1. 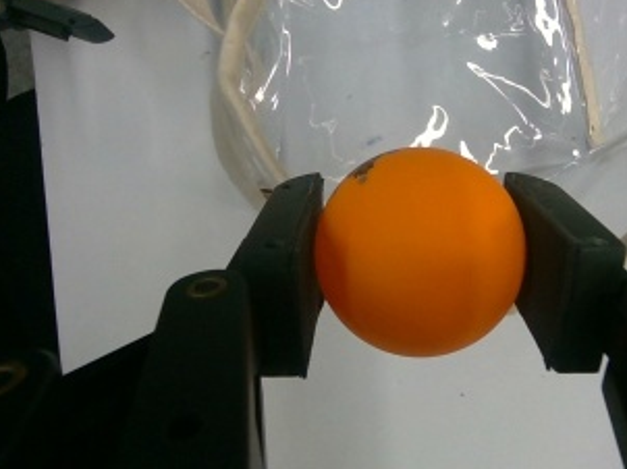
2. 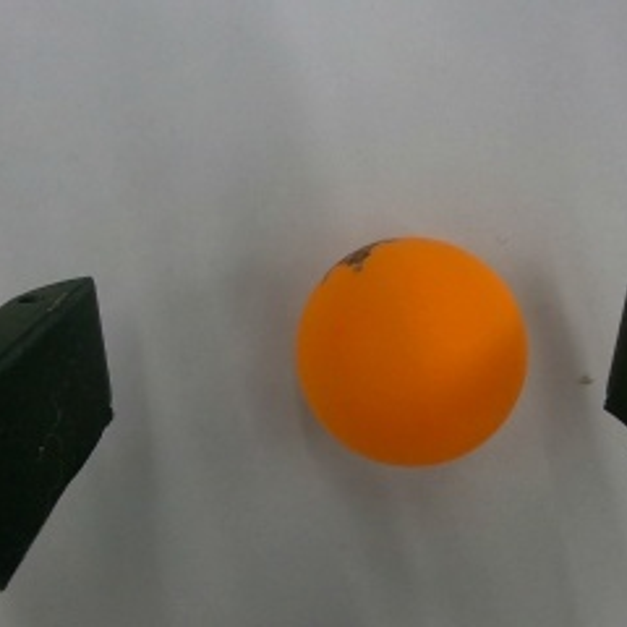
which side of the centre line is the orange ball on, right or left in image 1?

Right

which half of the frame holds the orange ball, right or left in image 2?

Right

